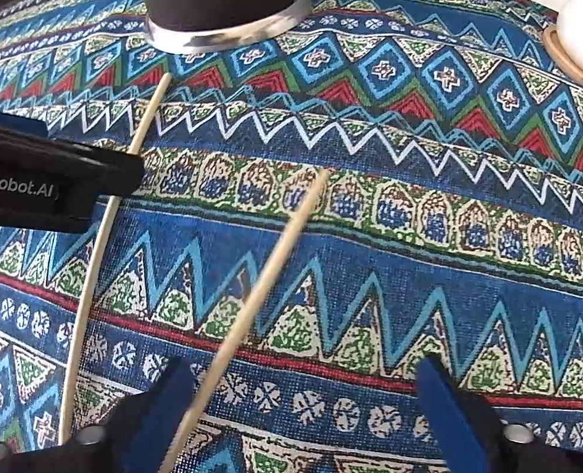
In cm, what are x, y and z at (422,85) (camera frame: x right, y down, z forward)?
(6.8, -8.1, 17.3)

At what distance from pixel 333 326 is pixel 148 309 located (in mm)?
71

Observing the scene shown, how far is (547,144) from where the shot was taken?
0.16m

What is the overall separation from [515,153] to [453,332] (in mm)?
102

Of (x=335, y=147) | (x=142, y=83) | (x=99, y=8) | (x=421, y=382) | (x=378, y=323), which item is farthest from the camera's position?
(x=99, y=8)

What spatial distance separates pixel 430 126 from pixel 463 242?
63 millimetres

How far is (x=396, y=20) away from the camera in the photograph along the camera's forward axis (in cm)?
19.8

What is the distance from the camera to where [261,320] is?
12.8 cm

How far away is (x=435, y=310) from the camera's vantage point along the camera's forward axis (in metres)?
0.13

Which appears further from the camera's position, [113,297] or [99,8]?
[99,8]

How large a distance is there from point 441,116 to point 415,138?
0.03 m

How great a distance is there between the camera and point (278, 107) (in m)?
0.17

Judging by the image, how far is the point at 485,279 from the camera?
5.12 inches

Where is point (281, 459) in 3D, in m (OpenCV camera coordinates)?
(-0.004, 0.075, 0.107)

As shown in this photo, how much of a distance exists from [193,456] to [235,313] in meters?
0.06

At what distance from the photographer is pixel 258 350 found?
0.12 meters

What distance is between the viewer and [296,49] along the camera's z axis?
0.634ft

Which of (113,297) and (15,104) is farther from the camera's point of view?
(15,104)

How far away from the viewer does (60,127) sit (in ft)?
0.59

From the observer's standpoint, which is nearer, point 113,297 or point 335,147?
point 113,297

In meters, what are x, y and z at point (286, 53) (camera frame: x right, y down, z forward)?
(-0.003, -0.106, 0.192)

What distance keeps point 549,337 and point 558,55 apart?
0.21 m

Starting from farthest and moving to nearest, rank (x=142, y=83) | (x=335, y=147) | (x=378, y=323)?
(x=142, y=83), (x=335, y=147), (x=378, y=323)
